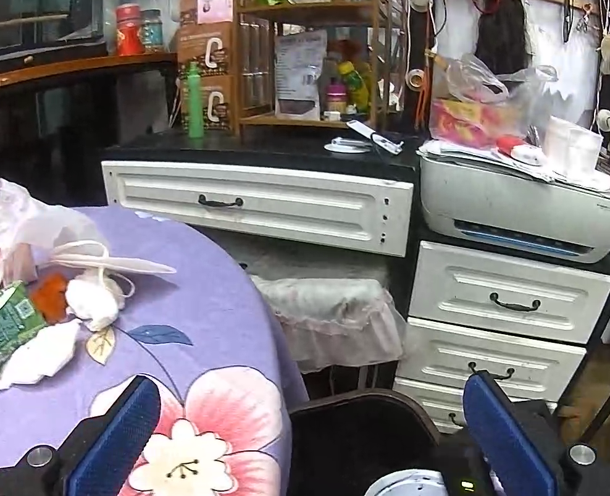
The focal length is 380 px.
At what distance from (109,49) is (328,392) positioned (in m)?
1.222

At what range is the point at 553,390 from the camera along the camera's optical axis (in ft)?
2.320

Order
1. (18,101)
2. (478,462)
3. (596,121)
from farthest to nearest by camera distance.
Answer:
(18,101)
(596,121)
(478,462)

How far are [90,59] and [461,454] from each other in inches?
41.86

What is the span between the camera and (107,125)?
1.327m

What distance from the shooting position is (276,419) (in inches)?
8.76

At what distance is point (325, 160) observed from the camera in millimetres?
705

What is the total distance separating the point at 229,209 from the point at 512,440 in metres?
0.772

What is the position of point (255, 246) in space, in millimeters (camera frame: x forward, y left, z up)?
(1016, 132, 4)

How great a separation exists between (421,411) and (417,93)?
2.495 ft

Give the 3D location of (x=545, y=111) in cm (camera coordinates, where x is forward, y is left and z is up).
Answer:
(84.5, -65.8, 38.7)

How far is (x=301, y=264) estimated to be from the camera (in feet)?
2.971

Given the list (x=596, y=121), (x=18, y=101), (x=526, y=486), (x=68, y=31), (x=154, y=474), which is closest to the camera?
(x=526, y=486)

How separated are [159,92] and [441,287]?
3.689 ft

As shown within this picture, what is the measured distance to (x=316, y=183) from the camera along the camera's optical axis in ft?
2.336

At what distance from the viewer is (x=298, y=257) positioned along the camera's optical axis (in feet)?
3.064

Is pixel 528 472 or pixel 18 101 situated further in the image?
pixel 18 101

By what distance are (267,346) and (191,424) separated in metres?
0.090

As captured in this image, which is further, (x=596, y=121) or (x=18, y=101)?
(x=18, y=101)

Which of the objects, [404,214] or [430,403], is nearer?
[404,214]

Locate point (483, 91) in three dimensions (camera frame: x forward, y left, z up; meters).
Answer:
(0.585, -0.316, 0.284)

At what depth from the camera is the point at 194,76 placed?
863mm

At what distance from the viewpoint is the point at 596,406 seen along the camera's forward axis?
2.309ft
